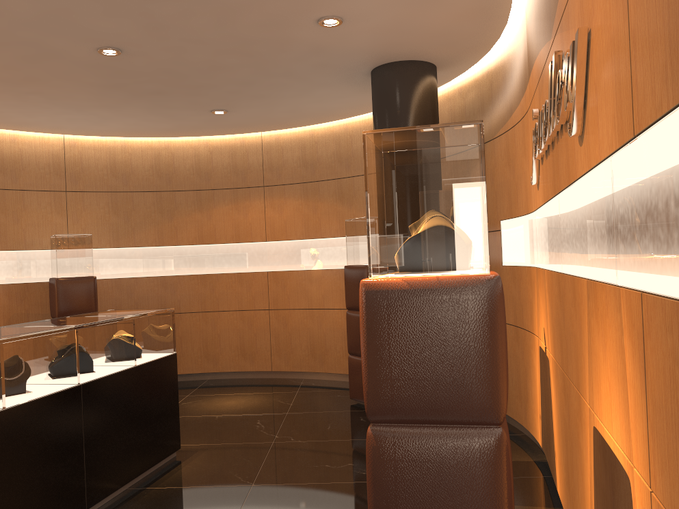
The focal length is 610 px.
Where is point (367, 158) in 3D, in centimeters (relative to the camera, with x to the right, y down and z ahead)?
(9, -32, 205)

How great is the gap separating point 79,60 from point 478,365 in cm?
448

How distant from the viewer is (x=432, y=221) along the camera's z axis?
2.01m

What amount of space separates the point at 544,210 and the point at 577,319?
4.12ft

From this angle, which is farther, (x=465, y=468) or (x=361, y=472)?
(x=361, y=472)

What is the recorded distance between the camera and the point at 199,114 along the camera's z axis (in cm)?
698

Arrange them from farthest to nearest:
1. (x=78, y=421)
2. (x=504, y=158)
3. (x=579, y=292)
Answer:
(x=504, y=158)
(x=78, y=421)
(x=579, y=292)

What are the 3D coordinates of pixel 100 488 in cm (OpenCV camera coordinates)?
(-157, 153, 396)

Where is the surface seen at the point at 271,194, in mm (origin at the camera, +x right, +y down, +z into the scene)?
(-910, -808, 8144)

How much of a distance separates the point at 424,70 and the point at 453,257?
151 inches

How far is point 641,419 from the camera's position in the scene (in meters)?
1.64

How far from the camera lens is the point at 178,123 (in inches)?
290

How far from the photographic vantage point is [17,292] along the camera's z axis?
7.42m

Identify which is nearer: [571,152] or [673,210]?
[673,210]

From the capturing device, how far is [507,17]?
4.51 meters

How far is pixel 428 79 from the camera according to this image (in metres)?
5.46

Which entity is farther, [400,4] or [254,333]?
[254,333]

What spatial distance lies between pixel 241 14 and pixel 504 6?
1856mm

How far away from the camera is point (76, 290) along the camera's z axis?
23.0ft

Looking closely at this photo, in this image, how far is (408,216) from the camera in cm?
202

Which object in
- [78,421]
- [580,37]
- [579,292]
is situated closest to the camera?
[580,37]

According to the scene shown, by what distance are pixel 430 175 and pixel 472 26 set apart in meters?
3.12

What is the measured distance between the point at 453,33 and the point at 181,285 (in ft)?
16.7
